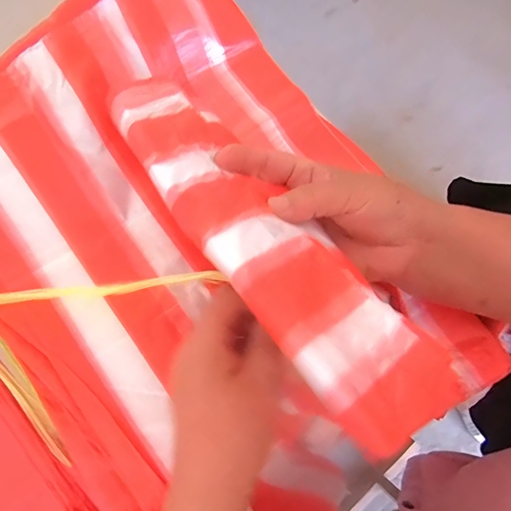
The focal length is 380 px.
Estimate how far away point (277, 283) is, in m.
0.22
